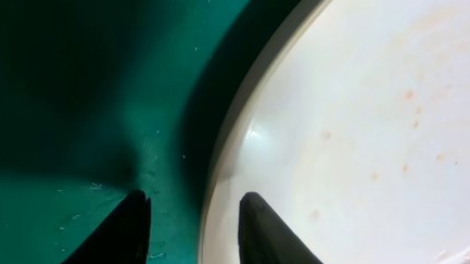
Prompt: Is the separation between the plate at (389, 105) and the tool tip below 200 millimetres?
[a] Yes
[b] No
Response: a

